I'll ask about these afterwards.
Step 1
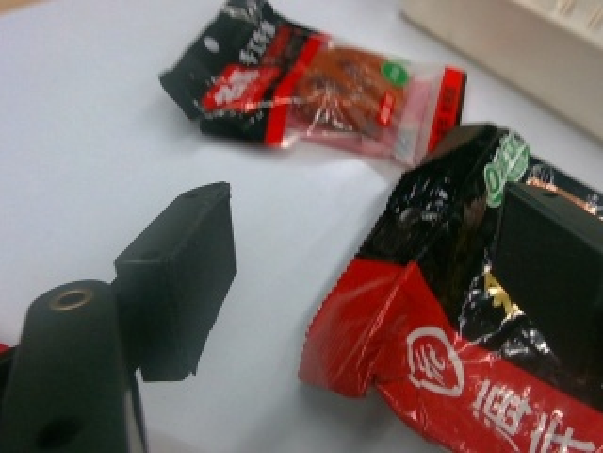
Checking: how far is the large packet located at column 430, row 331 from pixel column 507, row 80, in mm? Approximately 194 mm.
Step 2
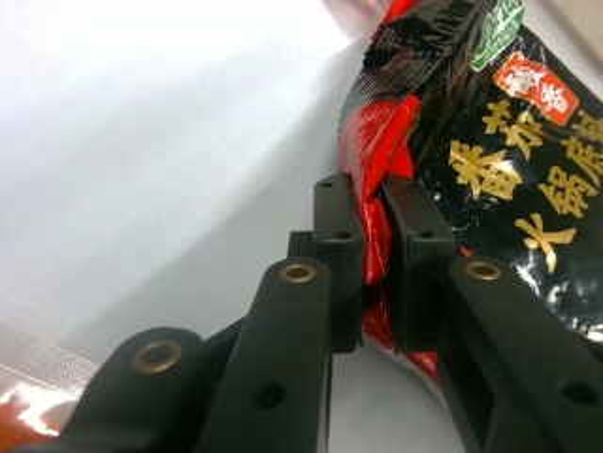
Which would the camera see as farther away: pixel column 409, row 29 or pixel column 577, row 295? Pixel column 409, row 29.
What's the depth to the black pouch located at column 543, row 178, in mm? Approximately 113 mm.
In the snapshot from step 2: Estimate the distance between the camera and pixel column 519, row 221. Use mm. Approximately 106 mm.
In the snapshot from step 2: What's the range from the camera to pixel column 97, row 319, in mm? Approximately 100 mm.
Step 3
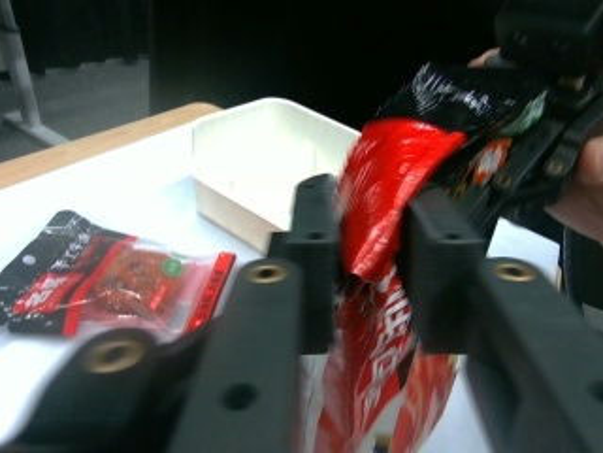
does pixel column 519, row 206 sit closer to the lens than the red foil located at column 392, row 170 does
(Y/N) N.
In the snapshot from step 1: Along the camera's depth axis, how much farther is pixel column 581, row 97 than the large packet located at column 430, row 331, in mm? Approximately 80 mm.
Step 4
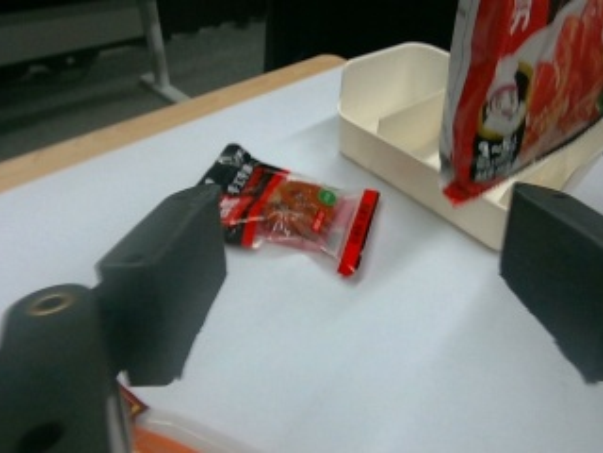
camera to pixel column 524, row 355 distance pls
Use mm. Approximately 273 mm.
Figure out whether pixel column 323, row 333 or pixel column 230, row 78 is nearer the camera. Pixel column 323, row 333.
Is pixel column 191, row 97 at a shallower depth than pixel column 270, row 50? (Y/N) N.
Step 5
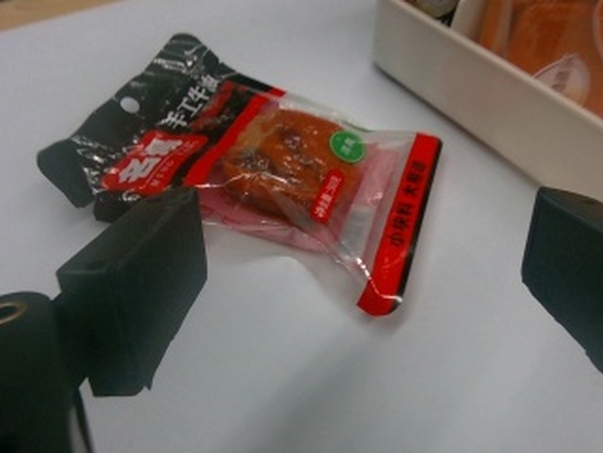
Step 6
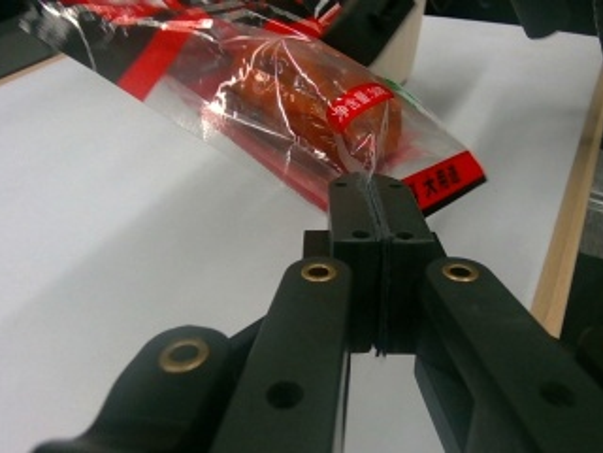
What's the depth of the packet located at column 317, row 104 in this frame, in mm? Approximately 126 mm.
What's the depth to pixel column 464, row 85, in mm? Approximately 337 mm.
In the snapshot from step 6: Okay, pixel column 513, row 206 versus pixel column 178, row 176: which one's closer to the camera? Pixel column 513, row 206.
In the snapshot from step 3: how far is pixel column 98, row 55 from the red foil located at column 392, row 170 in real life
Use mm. Approximately 2631 mm.
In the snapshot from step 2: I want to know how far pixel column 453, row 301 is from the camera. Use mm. Approximately 69 mm.
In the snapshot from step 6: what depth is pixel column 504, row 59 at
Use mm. Approximately 362 mm.
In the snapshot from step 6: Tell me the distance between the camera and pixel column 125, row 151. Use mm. Approximately 319 mm.
